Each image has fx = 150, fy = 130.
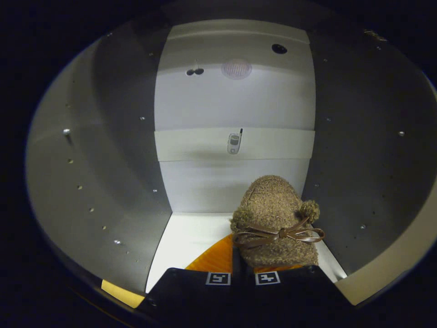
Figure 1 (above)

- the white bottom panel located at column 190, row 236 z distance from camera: 26.2 centimeters
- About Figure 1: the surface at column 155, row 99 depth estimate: 26.1 centimeters
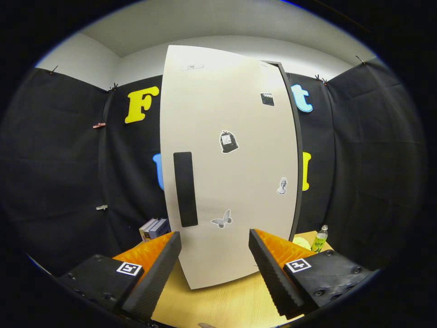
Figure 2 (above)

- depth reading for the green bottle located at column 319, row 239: 50.7 centimeters
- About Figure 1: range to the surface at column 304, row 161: 28.9 centimeters
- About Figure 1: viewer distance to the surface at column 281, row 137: 27.3 centimeters
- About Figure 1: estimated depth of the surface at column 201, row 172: 30.5 centimeters
